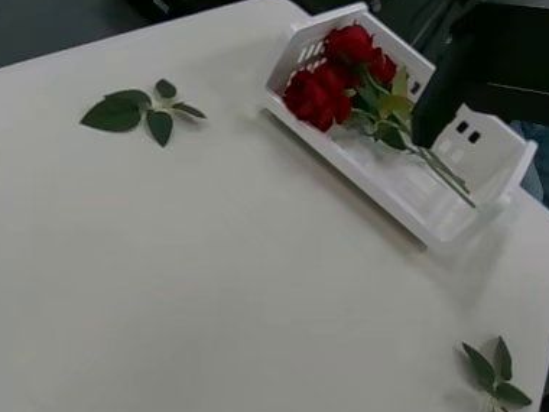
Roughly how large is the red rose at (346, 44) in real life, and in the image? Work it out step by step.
Physical span ~ 7.2 cm
Opposite edges: (325, 44), (373, 44)
Span in pixels = 373 - 325 = 48 px
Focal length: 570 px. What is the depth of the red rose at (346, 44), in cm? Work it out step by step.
Distance = focal length * physical span / span in pixels = 570 * 7.2 / 48 = 85.5 cm
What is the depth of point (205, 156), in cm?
69.6
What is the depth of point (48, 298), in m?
0.487
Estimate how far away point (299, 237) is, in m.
0.681
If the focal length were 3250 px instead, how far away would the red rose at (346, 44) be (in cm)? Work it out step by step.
Distance = focal length * physical span / span in pixels = 3250 * 7.2 / 48 = 487.5 cm
